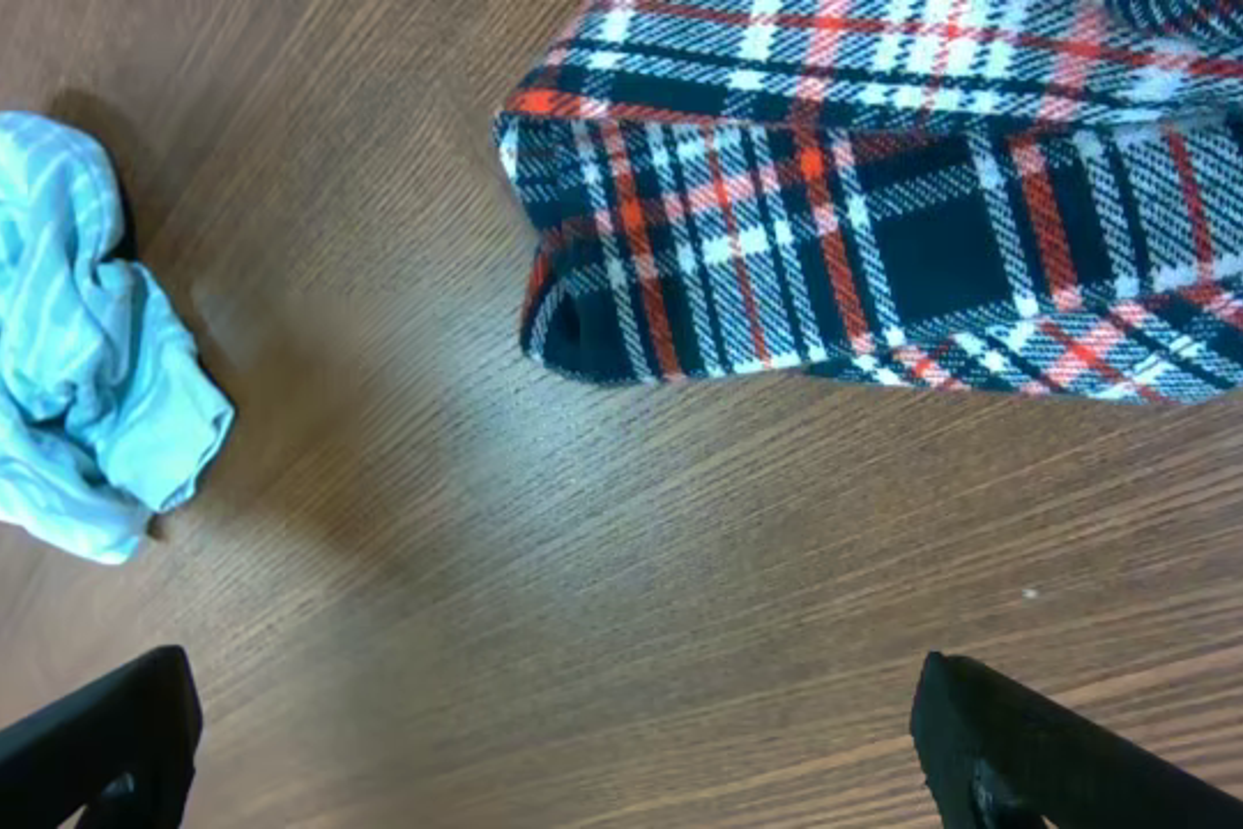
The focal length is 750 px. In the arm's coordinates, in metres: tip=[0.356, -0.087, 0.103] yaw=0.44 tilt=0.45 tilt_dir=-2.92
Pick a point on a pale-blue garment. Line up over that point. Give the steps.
Pale-blue garment: pixel (40, 388)
Going straight down, the gripper lands at: (762, 418)
Offset right in the image ≈ -0.259 m
Offset up in the image ≈ -0.019 m, ignoring height (the point only appears above the landing spot because of the viewpoint)
Image right, in the arm's axes = (cos(yaw), sin(yaw)) = (cos(0.44), sin(0.44)) = (0.905, 0.426)
Image up, in the arm's axes = (-sin(yaw), cos(yaw)) = (-0.426, 0.905)
Move = offset right × image right + offset up × image up = -0.259 × (0.905, 0.426) + (-0.019) × (-0.426, 0.905) = (-0.226, -0.128) m
Target = tip + move = (0.356, -0.087) + (-0.226, -0.128) = (0.130, -0.215) m
Length of the move = √((-0.226)² + (-0.128)²) = 0.260 m
Lined up before the move (within 0.02 m)? 0.260 ≥ 0.02, so no
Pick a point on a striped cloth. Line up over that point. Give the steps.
Striped cloth: pixel (935, 194)
Going straight down, the gripper lands at: (762, 418)
Offset right in the image ≈ 0.033 m
Offset up in the image ≈ 0.058 m
Image right, in the arm's axes = (cos(yaw), sin(yaw)) = (cos(0.44), sin(0.44)) = (0.905, 0.426)
Image up, in the arm's axes = (-sin(yaw), cos(yaw)) = (-0.426, 0.905)
Move = offset right × image right + offset up × image up = 0.033 × (0.905, 0.426) + 0.058 × (-0.426, 0.905) = (0.005, 0.067) m
Target = tip + move = (0.356, -0.087) + (0.005, 0.067) = (0.361, -0.020) m
Length of the move = √(0.005² + 0.067²) = 0.067 m
Lined up before the move (within 0.02 m)? 0.067 ≥ 0.02, so no
